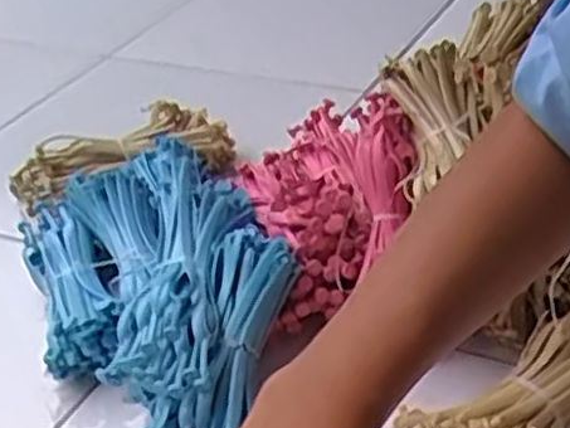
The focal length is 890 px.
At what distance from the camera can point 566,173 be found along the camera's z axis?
1.196 feet

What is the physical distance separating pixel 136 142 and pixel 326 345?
649mm

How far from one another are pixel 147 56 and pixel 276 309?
2.203ft

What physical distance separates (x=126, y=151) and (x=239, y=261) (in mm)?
292

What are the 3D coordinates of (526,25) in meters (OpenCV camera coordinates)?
(0.259, -0.202, 0.945)

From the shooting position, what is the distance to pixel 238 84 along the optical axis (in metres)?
1.488

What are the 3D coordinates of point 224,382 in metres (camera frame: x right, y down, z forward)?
(-0.044, 0.122, 0.646)

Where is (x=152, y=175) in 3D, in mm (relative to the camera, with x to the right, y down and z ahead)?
(-125, -36, 867)

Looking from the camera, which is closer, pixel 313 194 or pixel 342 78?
pixel 313 194

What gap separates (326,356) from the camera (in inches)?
12.35

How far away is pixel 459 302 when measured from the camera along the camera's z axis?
1.091 feet

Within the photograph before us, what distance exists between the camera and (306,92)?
1.660 meters

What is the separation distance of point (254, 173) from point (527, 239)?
532 mm

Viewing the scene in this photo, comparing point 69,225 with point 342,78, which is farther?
point 342,78

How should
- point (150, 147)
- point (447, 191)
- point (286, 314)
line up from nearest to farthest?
point (447, 191) < point (286, 314) < point (150, 147)

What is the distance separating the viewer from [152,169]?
0.879 m

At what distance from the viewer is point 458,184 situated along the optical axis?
37.1 cm

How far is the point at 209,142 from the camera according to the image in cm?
92.4

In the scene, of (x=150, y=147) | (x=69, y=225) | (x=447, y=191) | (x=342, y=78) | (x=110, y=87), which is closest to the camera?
(x=447, y=191)

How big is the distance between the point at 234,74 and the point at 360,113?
2.409 feet

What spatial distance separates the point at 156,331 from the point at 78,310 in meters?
0.090

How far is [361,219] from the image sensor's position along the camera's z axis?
0.719 metres

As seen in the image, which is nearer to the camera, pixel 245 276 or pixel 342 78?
pixel 245 276
